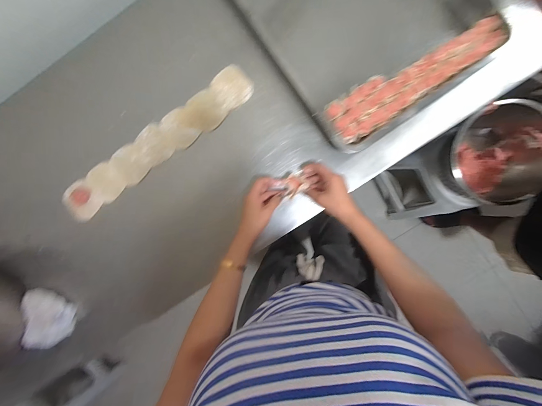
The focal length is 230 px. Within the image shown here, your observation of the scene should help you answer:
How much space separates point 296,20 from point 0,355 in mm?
1108

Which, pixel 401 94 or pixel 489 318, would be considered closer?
pixel 401 94

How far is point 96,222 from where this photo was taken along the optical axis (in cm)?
54.1

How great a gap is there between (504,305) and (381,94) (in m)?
1.466

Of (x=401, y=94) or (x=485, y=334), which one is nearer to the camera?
(x=401, y=94)

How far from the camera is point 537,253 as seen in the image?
73.2 centimetres

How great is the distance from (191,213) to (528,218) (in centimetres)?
104.2

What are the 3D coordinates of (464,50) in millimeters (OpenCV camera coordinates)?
(366, -288, 443)

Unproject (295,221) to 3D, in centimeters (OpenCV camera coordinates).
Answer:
(5.4, 4.0, 51.8)

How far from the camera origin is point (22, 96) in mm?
541

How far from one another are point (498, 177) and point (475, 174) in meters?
0.055

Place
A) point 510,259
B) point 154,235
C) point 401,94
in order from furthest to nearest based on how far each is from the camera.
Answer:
point 510,259
point 154,235
point 401,94

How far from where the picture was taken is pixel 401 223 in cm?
121.9

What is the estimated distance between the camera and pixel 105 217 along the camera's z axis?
547 mm

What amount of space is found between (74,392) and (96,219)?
58.18 inches

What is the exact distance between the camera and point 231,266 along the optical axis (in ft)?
1.417

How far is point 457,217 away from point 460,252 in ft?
0.684

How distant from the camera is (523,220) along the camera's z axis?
0.759m

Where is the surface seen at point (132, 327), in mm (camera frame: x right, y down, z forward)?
(-355, 318, 600)

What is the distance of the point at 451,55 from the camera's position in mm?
445

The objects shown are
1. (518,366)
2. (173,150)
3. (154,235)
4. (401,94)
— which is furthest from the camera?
(518,366)

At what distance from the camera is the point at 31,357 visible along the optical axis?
545 millimetres
